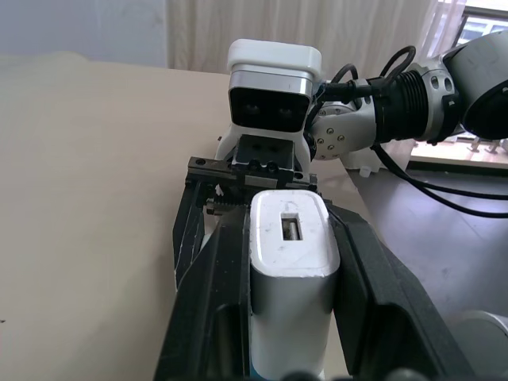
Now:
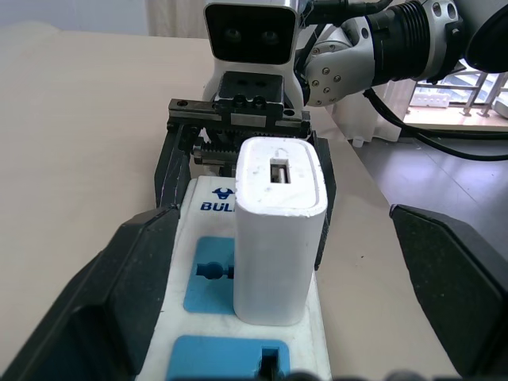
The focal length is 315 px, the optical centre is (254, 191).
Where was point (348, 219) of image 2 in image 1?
hidden
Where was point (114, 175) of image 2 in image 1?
[133, 216]
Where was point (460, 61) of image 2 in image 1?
[459, 125]
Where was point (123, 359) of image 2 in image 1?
on the gripper
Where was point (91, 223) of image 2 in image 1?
[111, 266]
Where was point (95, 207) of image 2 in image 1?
[115, 249]
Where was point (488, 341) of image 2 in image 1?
on the gripper
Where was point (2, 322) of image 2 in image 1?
[29, 363]
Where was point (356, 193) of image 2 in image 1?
hidden
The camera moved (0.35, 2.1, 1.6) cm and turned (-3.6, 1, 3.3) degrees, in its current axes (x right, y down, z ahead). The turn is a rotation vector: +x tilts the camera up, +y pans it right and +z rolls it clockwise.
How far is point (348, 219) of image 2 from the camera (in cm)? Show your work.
Same point in image 1: hidden, so can't triangulate
Depth by eye: about 20.0 cm
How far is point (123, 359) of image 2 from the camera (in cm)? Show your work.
Same point in image 1: it moves with the camera, so can't triangulate
Depth by eye: about 6.5 cm
